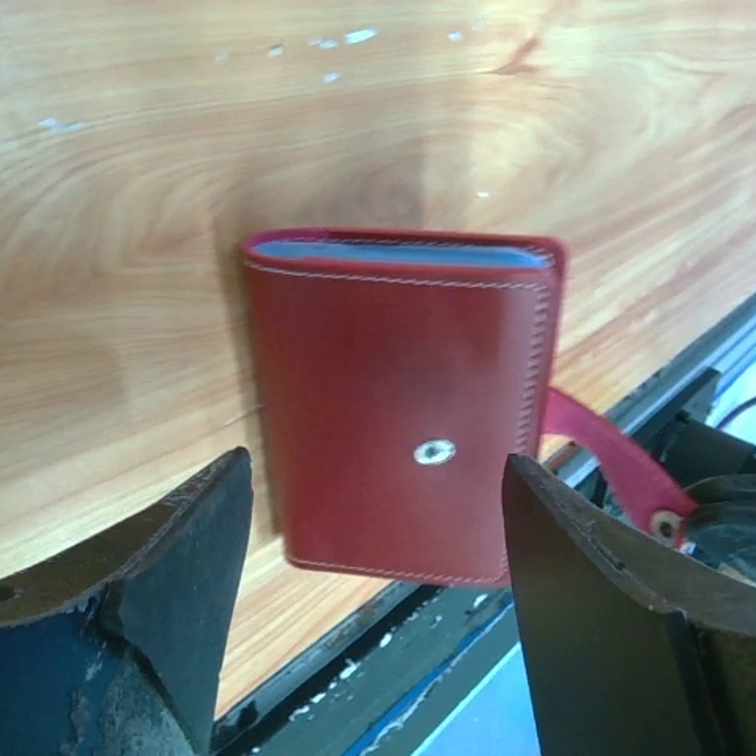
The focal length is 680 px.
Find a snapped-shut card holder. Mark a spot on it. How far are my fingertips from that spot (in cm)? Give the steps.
Where the fingertips would meet: pixel (376, 464), depth ≈ 14.9 cm
Snapped-shut card holder: pixel (405, 318), depth ≈ 15.9 cm
Ahead = object depth - fingertip depth = 15.9 - 14.9 = 1.0 cm
Right of the fingertips ≈ 0.7 cm
Down from the fingertips ≈ -3.3 cm
Distance = sqrt(ahead^2 + right^2 + down^2) = sqrt(1.0^2 + 0.7^2 + (-3.3)^2) = 3.5 cm
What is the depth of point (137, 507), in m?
0.173
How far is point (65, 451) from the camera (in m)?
0.152
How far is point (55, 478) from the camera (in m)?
0.153
